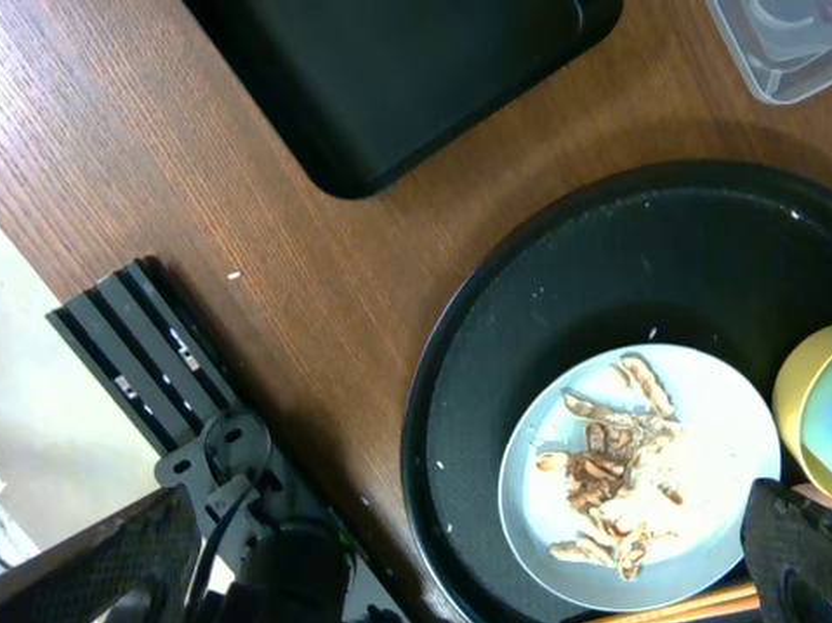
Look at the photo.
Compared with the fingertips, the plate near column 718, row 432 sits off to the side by 0.16 m to the right.
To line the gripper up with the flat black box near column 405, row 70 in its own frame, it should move 0.04 m to the left and 0.06 m up.
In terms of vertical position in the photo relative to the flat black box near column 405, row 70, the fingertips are further down.
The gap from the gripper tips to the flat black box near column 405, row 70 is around 0.28 m.
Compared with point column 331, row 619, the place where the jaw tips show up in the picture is higher.
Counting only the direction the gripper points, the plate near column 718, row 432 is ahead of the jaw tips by 0.23 m.
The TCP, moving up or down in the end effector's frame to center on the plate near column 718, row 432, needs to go 0.17 m down.
